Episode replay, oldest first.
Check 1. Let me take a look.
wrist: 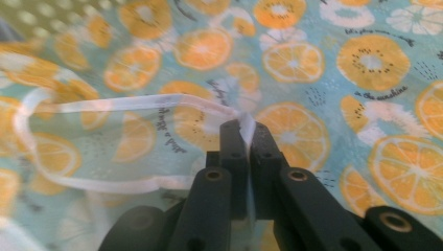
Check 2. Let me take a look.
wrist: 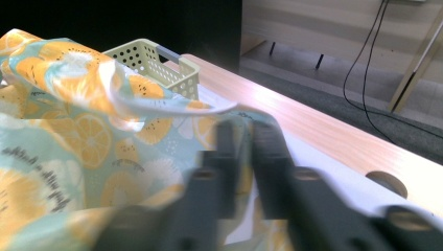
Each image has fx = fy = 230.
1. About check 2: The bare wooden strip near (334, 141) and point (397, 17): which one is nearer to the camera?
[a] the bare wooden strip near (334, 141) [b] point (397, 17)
a
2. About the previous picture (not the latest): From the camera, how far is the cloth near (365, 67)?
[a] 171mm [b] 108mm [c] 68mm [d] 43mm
a
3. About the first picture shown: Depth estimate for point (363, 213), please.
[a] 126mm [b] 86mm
a
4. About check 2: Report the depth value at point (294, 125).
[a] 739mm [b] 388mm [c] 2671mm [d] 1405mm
b
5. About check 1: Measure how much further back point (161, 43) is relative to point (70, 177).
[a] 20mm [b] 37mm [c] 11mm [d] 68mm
d
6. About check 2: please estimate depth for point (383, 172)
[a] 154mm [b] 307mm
b
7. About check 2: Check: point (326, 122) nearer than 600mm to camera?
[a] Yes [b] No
a
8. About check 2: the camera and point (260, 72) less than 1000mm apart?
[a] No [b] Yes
a
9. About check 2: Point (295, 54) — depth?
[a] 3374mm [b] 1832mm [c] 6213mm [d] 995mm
b
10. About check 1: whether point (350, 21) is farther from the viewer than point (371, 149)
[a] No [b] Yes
b
